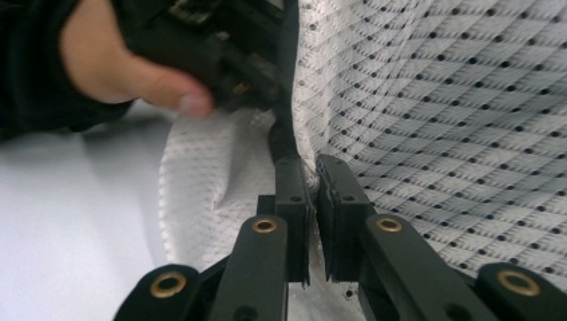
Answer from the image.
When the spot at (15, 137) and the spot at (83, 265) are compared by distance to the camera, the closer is the spot at (83, 265).
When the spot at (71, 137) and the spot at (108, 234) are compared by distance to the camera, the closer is the spot at (108, 234).
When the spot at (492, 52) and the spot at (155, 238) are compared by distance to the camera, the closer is the spot at (492, 52).
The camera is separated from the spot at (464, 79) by 3.9 inches.
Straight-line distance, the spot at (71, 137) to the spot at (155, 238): 4.9 inches.
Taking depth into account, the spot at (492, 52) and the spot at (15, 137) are 12.5 inches apart.
